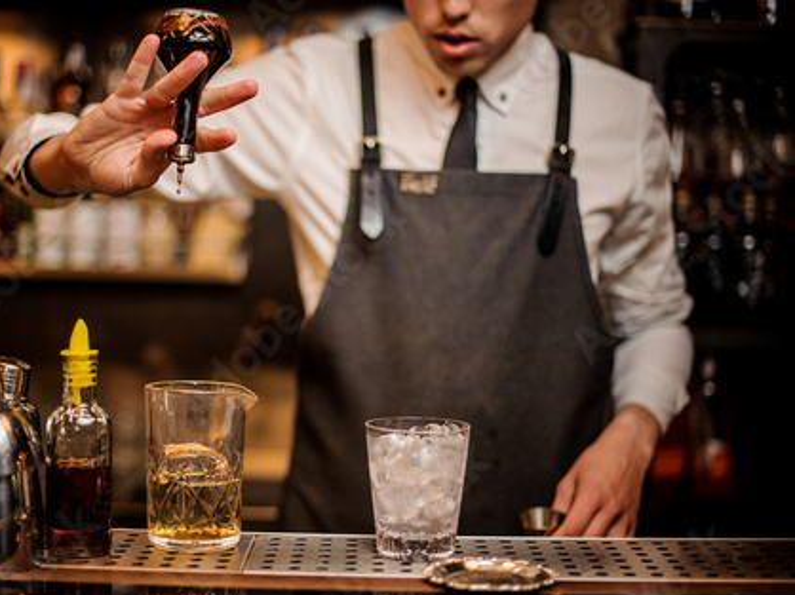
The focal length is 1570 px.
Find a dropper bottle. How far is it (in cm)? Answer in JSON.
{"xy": [78, 460], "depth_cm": 133.6}
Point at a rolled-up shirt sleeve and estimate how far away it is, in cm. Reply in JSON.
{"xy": [647, 286], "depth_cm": 194.8}
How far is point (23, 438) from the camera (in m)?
1.315
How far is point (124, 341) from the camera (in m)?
2.825
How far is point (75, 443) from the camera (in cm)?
133.7
